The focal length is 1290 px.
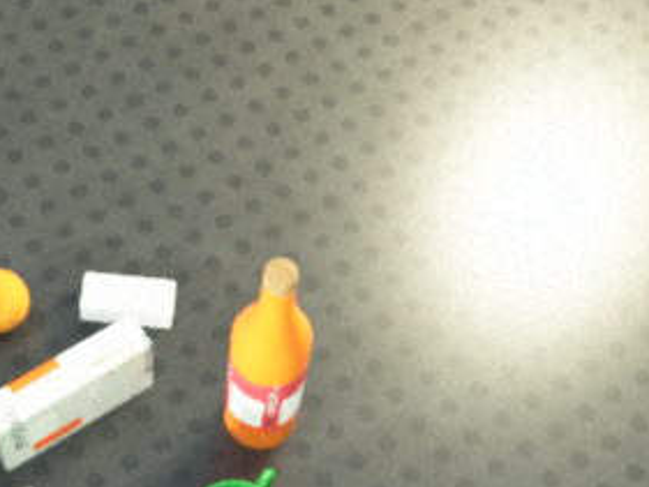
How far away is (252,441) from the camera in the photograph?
4.464 ft

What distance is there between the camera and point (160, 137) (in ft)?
5.183

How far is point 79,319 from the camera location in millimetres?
1434

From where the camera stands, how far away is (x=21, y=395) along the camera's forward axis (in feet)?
4.175

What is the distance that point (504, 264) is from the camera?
1.531 metres

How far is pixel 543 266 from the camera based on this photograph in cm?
153.5
